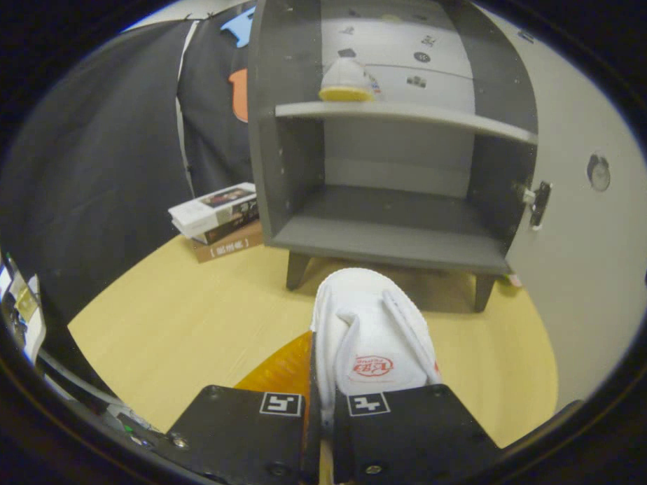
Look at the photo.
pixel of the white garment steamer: No white garment steamer in view
dark grey shoe cabinet position in the image: column 392, row 241
light wooden tabletop in view: Yes
